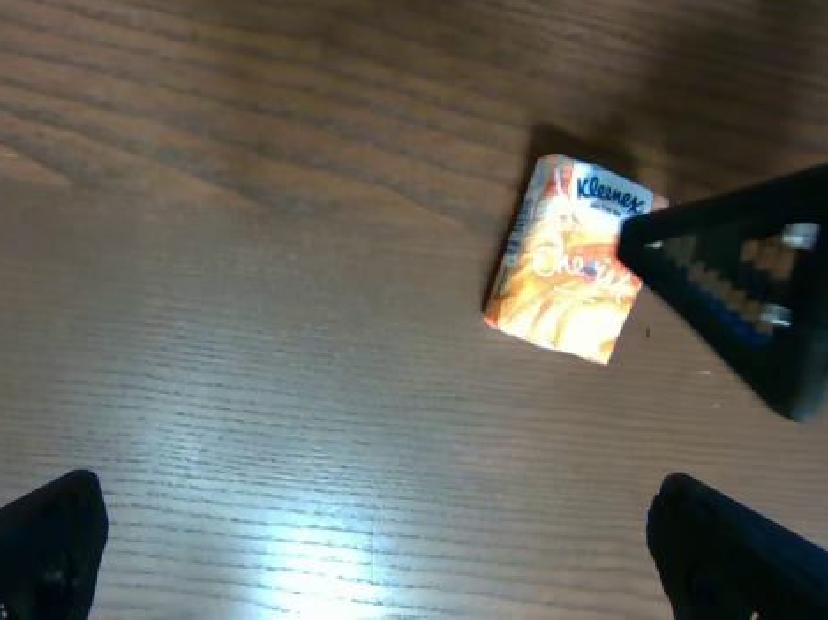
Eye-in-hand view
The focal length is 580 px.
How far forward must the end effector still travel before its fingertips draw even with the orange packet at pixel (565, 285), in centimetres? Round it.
The orange packet at pixel (565, 285) is 14 cm ahead.
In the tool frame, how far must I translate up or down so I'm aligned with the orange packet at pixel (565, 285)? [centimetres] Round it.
The up/down offset of the orange packet at pixel (565, 285) from the tool axis, in the end effector's frame, is 2 cm down.
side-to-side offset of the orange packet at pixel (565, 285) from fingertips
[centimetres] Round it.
I'd say 8 cm to the right.
